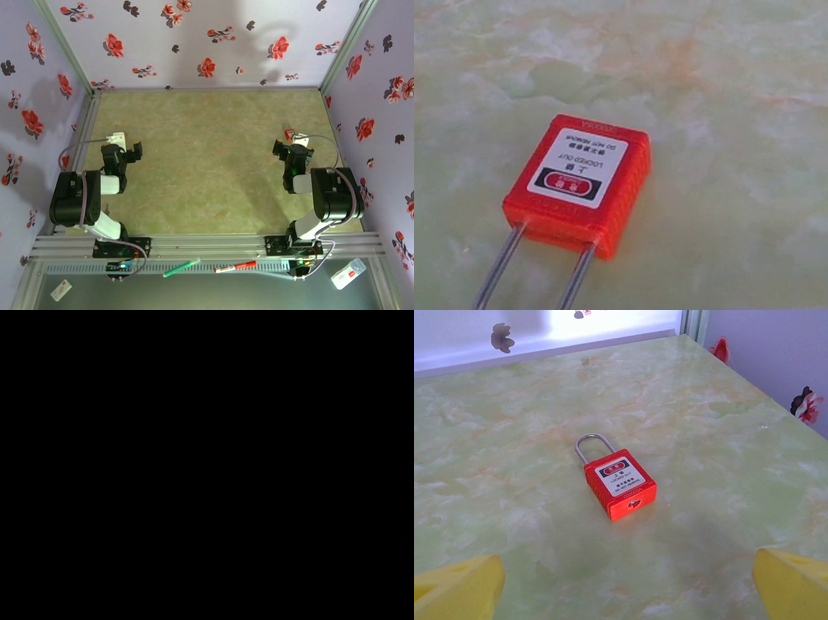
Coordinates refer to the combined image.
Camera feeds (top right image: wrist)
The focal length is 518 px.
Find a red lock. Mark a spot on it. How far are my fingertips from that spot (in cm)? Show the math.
Where the fingertips would meet: pixel (669, 296), depth ≈ 9.5 cm
Red lock: pixel (578, 184), depth ≈ 17.8 cm
Ahead = object depth - fingertip depth = 17.8 - 9.5 = 8.3 cm
Right of the fingertips ≈ -3.0 cm
Down from the fingertips ≈ -1.3 cm
Straight-line distance = √(ahead² + right² + down²) = √(8.3² + (-3.0)² + (-1.3)²) = 8.9 cm
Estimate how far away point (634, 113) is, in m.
0.228
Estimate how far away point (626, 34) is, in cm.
26.4
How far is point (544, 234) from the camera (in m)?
0.181
